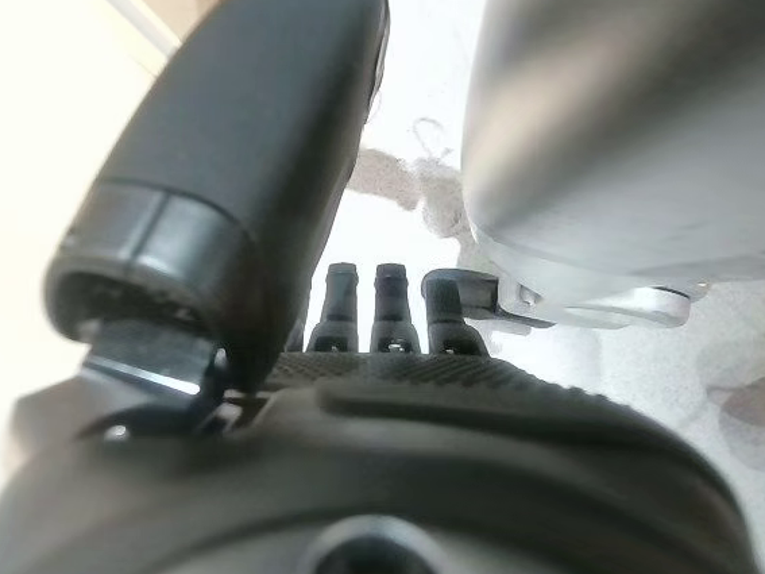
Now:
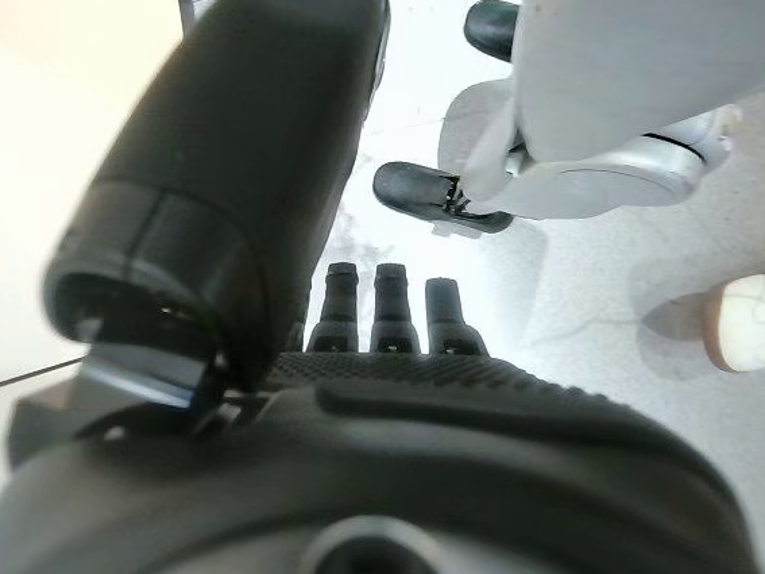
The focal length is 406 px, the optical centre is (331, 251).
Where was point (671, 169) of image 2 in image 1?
[651, 309]
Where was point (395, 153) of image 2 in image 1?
[437, 257]
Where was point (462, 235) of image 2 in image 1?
[512, 333]
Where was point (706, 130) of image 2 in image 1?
[675, 280]
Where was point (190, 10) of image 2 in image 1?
hidden
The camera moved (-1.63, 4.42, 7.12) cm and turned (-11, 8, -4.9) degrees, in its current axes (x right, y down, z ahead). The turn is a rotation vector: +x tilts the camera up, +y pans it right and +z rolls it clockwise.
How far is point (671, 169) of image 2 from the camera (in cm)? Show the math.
Same point in image 1: (651, 309)
Lens distortion: small
With the camera's turn undone = (651, 309) rotated by (11, -8, 4.9) degrees = (562, 251)
Shift in x = 562 - 671 = -109 px
Pixels from centre = 562 - 331 = 231 px
Depth = (focal length * move right - pixels from centre * move ahead) / shift = (406 * (-1.63) - 231 * 7.12) / (-109) = (-661.78 - 1644.72) / (-109) = -2306.5 / (-109) = 21.2 cm
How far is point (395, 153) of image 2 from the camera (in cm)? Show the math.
Same point in image 1: (437, 257)
Lens distortion: small
With the camera's turn undone = (437, 257) rotated by (11, -8, 4.9) degrees = (382, 186)
Shift in y = 186 - 153 = 33 px
Pixels from centre = 186 - 251 = -65 px
Depth = (focal length * move down - pixels from centre * move ahead) / shift = (406 * 4.42 - (-65) * 7.12) / 33 = (1794.52 - (-462.8)) / 33 = 2257.32 / 33 = 68.4 cm
